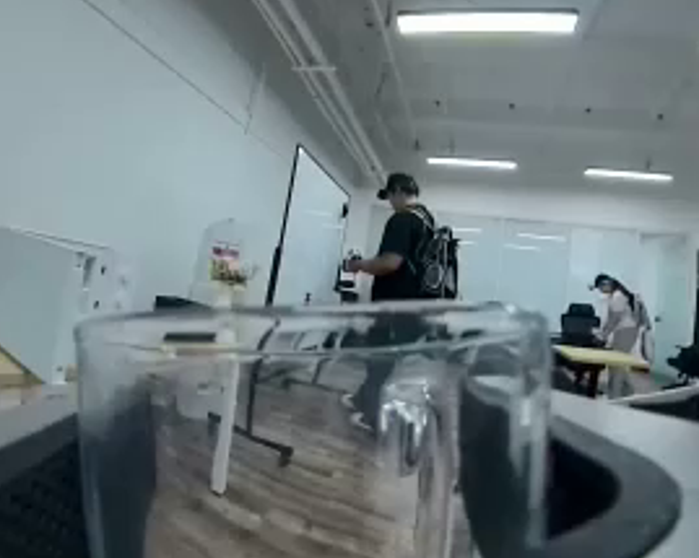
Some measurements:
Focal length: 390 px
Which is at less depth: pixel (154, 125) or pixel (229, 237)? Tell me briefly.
Closer: pixel (154, 125)
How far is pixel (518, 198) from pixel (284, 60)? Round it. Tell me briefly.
Somewhere around 410 cm.
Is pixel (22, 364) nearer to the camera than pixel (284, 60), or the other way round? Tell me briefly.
pixel (22, 364)
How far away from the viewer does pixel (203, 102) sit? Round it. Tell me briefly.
Maybe 242 cm.
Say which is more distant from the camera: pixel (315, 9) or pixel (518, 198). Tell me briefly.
It would be pixel (518, 198).
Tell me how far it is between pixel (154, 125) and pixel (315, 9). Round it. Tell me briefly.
173 cm
